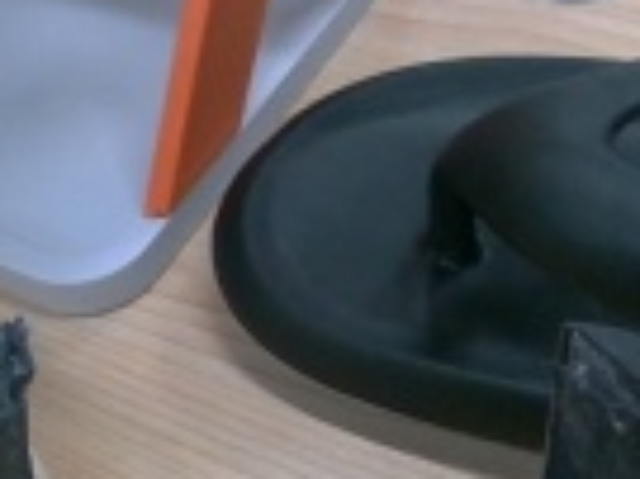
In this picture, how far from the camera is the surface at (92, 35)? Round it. 13 inches.
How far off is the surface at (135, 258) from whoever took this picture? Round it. 10 inches.
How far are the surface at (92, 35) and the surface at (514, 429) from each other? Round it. 7 inches.
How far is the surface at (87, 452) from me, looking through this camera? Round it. 9 inches.
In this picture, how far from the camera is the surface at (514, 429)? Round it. 9 inches.
